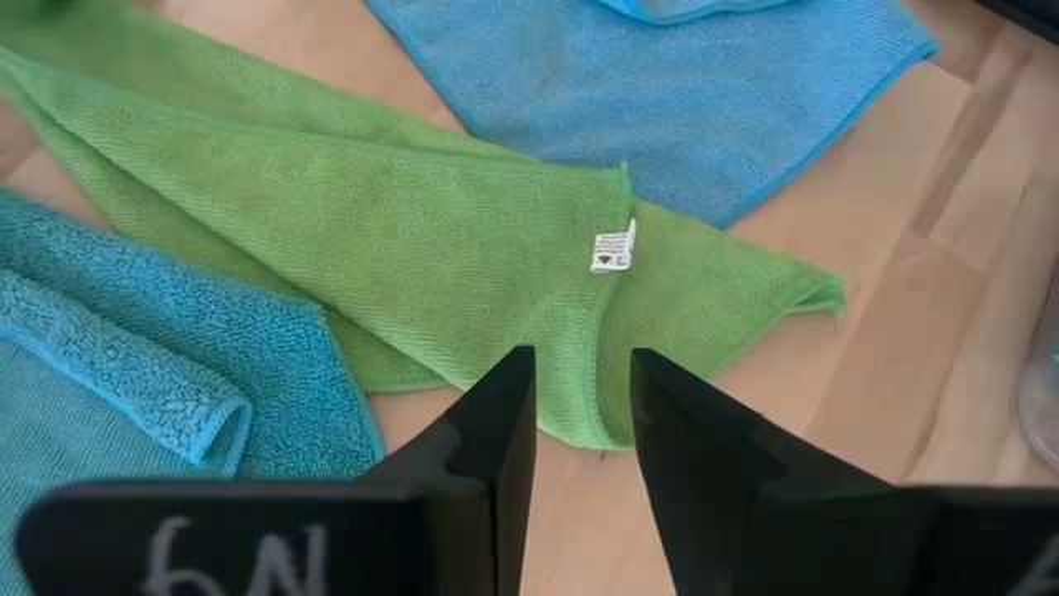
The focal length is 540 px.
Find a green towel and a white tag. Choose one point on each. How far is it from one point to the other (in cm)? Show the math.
Green towel: pixel (306, 191), depth ≈ 24.8 cm
White tag: pixel (613, 250), depth ≈ 24.1 cm
Offset across the image ≈ 14.2 cm
Depth offset = 24.8 - 24.1 = 0.7 cm
Straight-line distance = √(offset across the image² + depth offset²) = √(14.2² + 0.7²) = 14.2 cm
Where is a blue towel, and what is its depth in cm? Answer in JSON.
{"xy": [712, 100], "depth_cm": 28.2}
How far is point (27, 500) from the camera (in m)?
0.213
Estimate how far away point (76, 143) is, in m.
0.250
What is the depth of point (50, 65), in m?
0.247
